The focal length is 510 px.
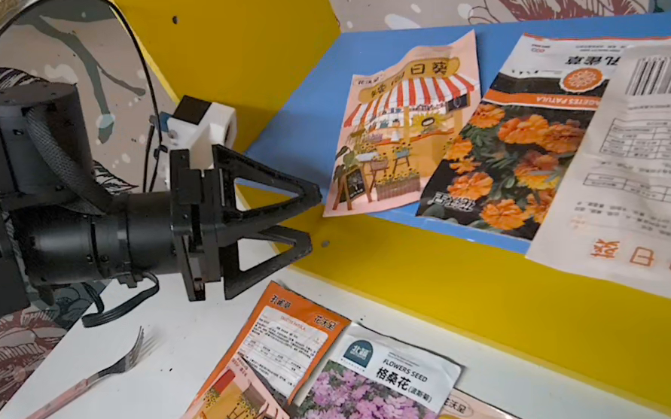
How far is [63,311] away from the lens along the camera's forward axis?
2.350 ft

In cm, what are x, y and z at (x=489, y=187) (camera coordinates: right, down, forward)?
(9.3, -1.0, 33.6)

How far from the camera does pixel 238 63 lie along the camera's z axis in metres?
0.473

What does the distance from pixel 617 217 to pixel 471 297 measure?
0.185 meters

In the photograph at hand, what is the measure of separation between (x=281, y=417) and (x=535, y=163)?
284 millimetres

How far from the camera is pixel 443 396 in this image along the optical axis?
409mm

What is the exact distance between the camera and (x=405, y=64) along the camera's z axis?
46.6cm

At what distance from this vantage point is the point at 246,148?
49.8 cm

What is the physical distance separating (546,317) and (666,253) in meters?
0.167

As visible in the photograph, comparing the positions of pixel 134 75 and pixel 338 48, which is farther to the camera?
pixel 134 75

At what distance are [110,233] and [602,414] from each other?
0.358 m

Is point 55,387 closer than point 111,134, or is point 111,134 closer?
point 55,387

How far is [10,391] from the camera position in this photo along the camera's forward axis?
0.674 meters

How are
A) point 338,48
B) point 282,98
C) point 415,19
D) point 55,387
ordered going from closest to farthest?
point 282,98 < point 338,48 < point 55,387 < point 415,19

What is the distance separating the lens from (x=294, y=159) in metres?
0.457

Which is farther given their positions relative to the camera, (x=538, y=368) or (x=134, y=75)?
(x=134, y=75)

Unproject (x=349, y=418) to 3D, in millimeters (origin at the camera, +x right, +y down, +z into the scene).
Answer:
(11, 167, 422)

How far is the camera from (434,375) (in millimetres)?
421

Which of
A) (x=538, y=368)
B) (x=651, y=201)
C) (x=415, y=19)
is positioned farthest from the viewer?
(x=415, y=19)

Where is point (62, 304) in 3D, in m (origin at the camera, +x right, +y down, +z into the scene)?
(-0.416, 0.134, 0.714)

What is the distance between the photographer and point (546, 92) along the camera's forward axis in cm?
37.8

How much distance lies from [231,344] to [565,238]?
0.354 m

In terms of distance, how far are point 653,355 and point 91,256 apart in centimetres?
39.0
